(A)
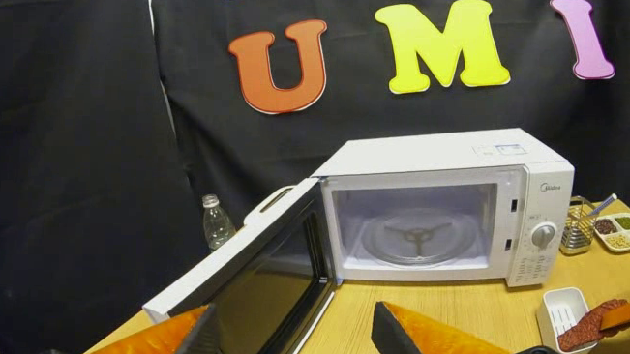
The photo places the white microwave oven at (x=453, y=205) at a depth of 60 centimeters.
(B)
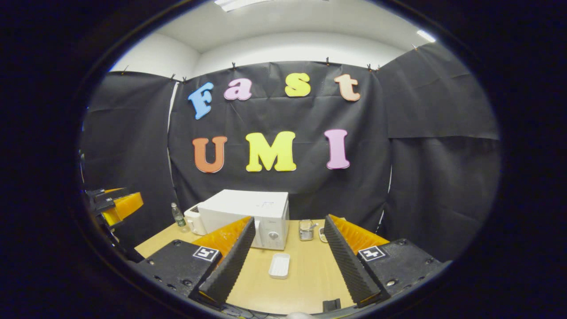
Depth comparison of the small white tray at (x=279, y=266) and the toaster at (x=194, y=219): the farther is the toaster.
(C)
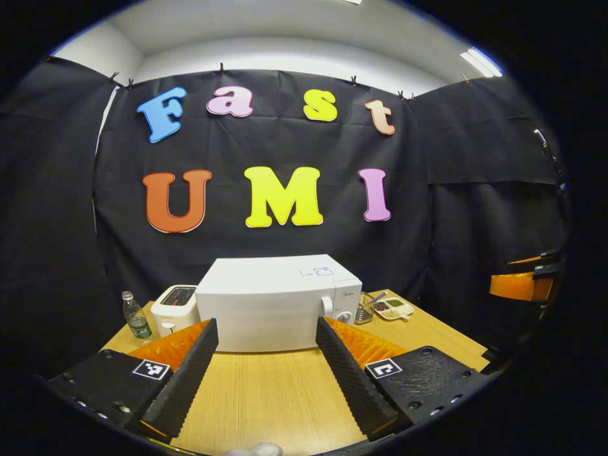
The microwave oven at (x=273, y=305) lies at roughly 41 centimeters from the camera.
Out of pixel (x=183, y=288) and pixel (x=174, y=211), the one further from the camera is pixel (x=174, y=211).
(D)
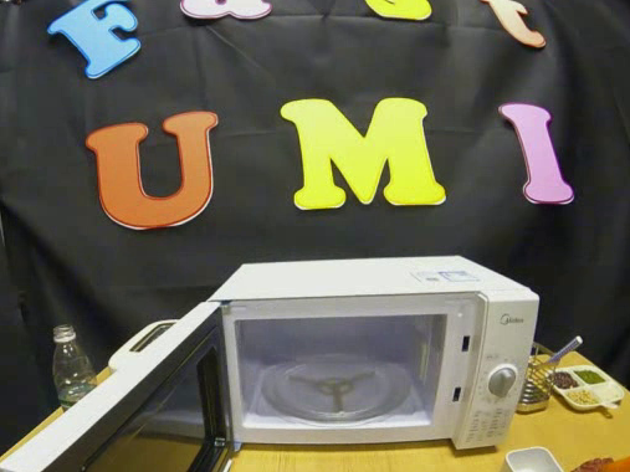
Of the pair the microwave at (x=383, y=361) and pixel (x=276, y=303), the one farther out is the microwave at (x=383, y=361).
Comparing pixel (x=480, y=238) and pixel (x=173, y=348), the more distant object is pixel (x=480, y=238).
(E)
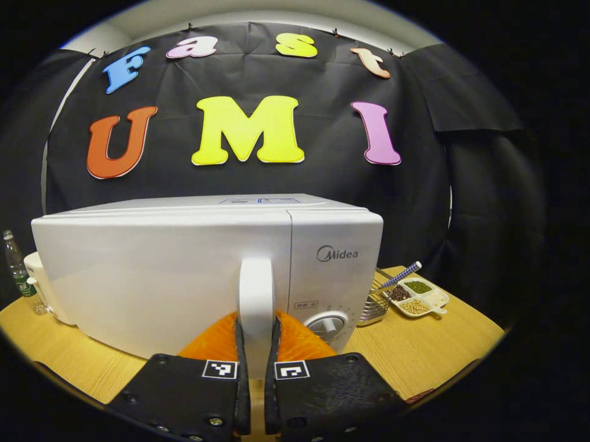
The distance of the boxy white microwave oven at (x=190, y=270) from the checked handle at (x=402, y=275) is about 29 centimeters.
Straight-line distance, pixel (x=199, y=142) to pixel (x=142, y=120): 25 centimeters.
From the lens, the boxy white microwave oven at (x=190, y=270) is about 11 centimeters away.
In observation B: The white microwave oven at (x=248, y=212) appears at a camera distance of 55 centimeters.
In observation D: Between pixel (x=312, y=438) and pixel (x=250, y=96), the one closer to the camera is pixel (x=312, y=438).
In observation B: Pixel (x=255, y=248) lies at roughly 58 centimeters from the camera.
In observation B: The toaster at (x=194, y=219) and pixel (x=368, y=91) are 151 centimeters apart.
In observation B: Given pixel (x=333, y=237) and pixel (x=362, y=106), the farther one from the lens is pixel (x=362, y=106).
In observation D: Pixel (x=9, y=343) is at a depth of 68 centimeters.
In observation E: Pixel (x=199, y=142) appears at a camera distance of 49 centimeters.
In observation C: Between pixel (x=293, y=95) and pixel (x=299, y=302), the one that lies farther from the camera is pixel (x=293, y=95).
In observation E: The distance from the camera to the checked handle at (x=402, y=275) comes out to 27 centimeters.
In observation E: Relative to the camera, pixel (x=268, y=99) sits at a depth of 53 centimeters.
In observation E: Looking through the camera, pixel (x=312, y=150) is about 58 centimeters away.
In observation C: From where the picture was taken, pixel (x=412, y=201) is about 100 centimeters away.
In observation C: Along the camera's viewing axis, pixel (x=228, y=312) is 39 centimeters out.
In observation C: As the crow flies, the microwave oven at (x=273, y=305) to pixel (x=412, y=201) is 94 centimeters.
